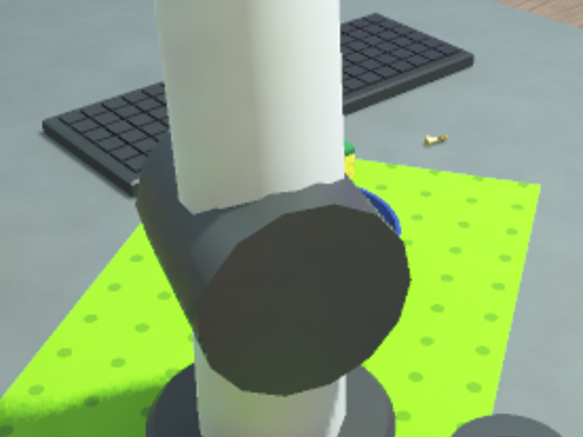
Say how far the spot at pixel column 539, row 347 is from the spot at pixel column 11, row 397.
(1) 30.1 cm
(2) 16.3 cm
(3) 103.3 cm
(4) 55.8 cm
(1) 30.1 cm
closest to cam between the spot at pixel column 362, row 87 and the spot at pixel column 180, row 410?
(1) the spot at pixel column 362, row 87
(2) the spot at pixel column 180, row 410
(2) the spot at pixel column 180, row 410
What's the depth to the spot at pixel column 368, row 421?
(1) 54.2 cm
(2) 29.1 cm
(1) 54.2 cm
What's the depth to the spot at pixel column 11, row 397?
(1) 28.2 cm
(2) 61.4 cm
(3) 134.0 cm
(2) 61.4 cm
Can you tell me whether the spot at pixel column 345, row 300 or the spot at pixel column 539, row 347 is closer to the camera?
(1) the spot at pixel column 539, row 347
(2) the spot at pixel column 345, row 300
(2) the spot at pixel column 345, row 300
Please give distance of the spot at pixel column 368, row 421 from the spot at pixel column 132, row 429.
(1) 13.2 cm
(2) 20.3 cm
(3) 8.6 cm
(1) 13.2 cm
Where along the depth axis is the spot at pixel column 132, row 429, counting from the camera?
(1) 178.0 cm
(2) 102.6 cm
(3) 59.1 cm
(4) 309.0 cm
(3) 59.1 cm
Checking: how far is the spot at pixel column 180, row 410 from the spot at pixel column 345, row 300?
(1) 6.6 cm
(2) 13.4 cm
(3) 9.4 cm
(2) 13.4 cm
